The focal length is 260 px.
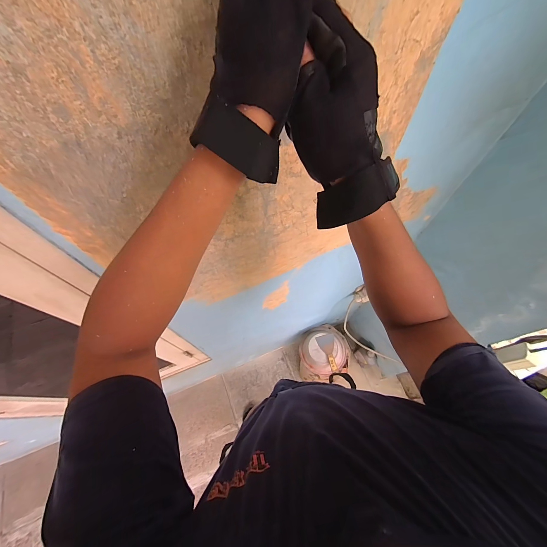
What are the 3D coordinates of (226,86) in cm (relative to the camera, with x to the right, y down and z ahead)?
(-3.3, -13.2, 18.1)

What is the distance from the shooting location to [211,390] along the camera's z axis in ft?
5.225

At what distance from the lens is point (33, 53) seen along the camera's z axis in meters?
0.199

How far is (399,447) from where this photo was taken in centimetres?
21.6

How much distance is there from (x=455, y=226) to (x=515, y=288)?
213 millimetres

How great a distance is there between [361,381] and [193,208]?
1626 mm

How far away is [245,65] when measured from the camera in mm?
173

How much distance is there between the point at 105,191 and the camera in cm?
31.7

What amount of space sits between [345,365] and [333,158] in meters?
1.471

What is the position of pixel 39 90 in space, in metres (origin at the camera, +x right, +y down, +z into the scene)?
(-0.200, -0.156, 0.219)

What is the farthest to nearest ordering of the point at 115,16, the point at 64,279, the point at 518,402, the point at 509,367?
1. the point at 509,367
2. the point at 64,279
3. the point at 518,402
4. the point at 115,16

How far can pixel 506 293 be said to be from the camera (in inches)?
25.90

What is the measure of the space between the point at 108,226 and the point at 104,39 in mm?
218

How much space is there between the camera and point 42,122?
23.6 centimetres

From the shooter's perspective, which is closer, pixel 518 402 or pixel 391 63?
pixel 518 402

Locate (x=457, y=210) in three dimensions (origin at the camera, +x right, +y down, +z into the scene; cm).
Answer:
(50.9, -17.5, 70.9)

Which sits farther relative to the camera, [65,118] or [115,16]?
[65,118]

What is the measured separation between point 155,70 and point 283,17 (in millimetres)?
140

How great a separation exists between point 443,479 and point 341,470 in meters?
0.073

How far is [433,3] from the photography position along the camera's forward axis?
0.279 m

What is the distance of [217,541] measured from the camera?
0.179m

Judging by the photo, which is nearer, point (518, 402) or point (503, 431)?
point (503, 431)

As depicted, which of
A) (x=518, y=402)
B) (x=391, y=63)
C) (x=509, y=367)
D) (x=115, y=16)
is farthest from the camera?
(x=509, y=367)
